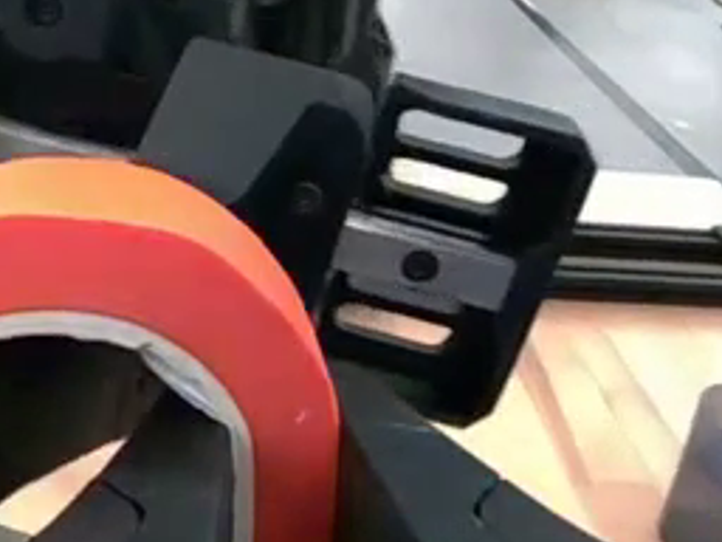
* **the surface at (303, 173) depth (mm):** 143
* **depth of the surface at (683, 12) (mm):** 4052
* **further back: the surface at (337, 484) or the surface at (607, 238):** surface at (607, 238)
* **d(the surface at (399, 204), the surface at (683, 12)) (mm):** 4227
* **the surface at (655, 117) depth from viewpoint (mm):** 3077
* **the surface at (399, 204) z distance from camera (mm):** 168
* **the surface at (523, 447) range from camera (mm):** 542
